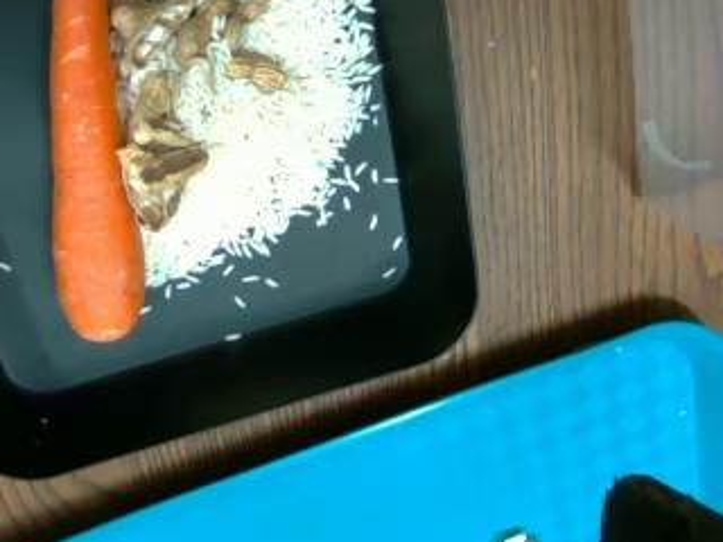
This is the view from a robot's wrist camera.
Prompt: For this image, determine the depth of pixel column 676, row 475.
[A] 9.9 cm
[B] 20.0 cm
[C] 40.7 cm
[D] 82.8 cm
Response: C

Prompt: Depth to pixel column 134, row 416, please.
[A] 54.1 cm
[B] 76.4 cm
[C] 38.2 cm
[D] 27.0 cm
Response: D

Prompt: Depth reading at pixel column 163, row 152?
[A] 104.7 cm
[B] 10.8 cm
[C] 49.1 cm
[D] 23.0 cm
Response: D

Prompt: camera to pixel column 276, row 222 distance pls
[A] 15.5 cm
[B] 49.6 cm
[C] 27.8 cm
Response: C

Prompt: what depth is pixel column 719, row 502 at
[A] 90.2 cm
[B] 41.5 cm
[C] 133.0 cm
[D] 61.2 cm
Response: B

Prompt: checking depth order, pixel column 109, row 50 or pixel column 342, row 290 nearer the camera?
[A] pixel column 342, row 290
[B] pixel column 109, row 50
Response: B

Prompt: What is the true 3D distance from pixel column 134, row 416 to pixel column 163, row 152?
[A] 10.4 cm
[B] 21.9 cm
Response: A

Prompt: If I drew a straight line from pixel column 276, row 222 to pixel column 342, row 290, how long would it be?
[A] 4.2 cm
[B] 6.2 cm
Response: A

